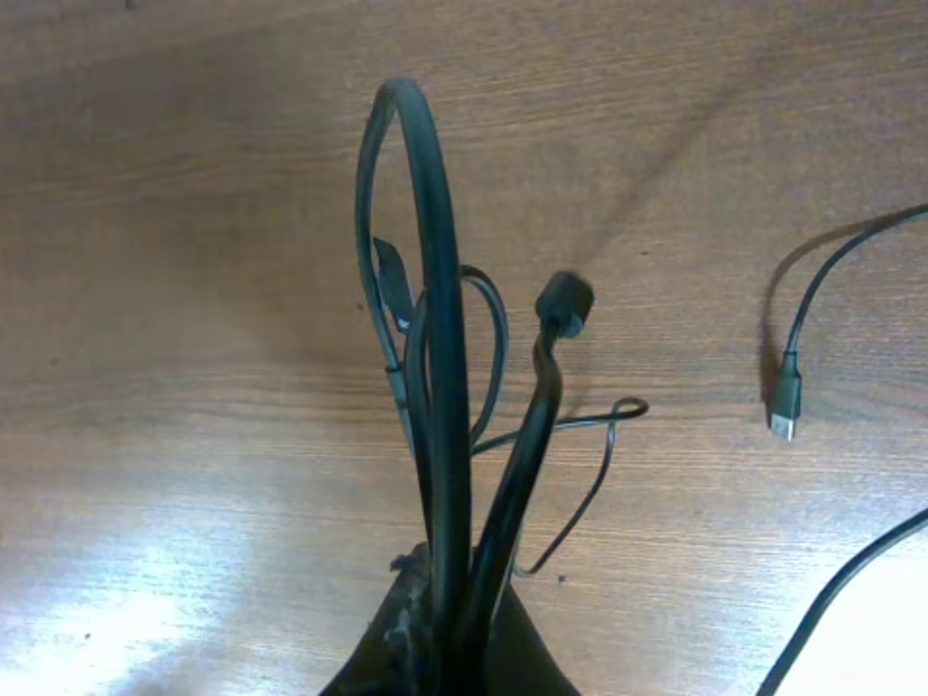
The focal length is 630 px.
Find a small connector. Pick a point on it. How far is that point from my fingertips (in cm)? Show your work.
Where the fingertips would meet: at (459, 577), depth ≈ 9.5 cm
Small connector: at (785, 403), depth ≈ 34.4 cm
Ahead = object depth − fingertip depth = 34.4 − 9.5 = 24.9 cm
Right of the fingertips ≈ 17.9 cm
Down from the fingertips ≈ -0.4 cm
Distance = √(ahead² + right² + down²) = √(24.9² + 17.9² + (-0.4)²) = 30.7 cm
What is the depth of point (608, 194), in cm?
36.6
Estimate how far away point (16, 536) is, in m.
0.521
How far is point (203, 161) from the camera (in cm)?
44.3
